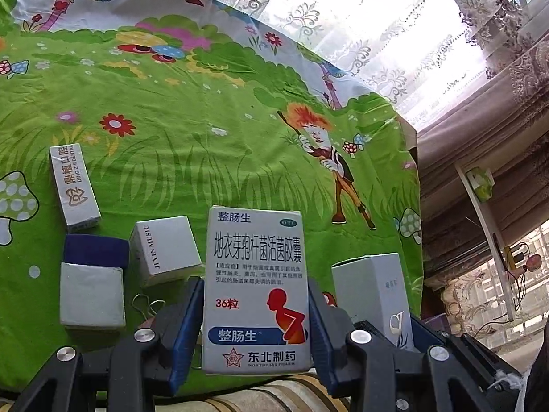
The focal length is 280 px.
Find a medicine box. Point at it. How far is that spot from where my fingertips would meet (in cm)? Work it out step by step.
Where the fingertips would meet: pixel (249, 283), depth ≈ 13.1 cm
Medicine box: pixel (256, 291), depth ≈ 10.3 cm
Ahead = object depth - fingertip depth = 10.3 - 13.1 = -2.8 cm
Right of the fingertips ≈ 0.2 cm
Down from the fingertips ≈ -0.4 cm
Total distance = √(ahead² + right² + down²) = √((-2.8)² + 0.2² + (-0.4)²) = 2.8 cm
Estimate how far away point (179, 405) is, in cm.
15.2
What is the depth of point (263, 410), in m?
0.159
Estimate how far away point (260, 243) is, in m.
0.112
